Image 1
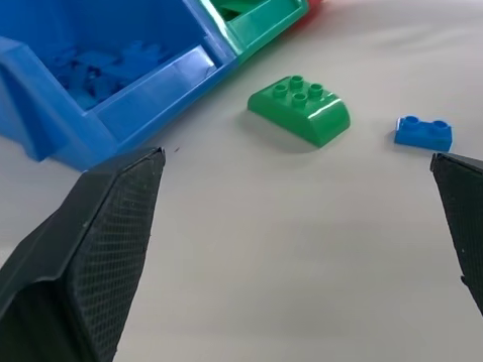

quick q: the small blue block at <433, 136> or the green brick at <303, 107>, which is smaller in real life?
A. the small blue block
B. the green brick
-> A.
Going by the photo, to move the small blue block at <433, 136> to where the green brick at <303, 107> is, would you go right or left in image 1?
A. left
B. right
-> A.
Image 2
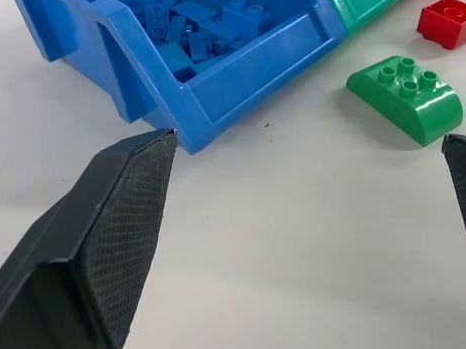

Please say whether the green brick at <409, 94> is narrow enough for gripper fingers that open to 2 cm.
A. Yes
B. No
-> B.
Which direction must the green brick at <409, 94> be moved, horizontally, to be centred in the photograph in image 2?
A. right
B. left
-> B.
